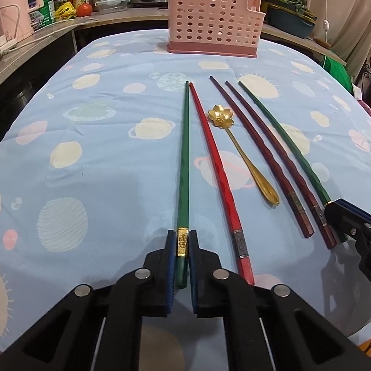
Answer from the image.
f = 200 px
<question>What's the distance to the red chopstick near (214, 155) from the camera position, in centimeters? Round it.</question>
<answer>17 centimeters.</answer>
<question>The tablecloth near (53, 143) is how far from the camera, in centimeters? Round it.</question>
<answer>17 centimeters.</answer>
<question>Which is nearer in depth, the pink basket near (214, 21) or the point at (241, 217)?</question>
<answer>The point at (241, 217).</answer>
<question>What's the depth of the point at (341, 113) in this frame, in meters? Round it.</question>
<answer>0.25 meters.</answer>
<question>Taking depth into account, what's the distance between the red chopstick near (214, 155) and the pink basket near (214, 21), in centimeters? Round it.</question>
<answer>29 centimeters.</answer>
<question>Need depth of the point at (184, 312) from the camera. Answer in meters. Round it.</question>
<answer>0.10 meters.</answer>
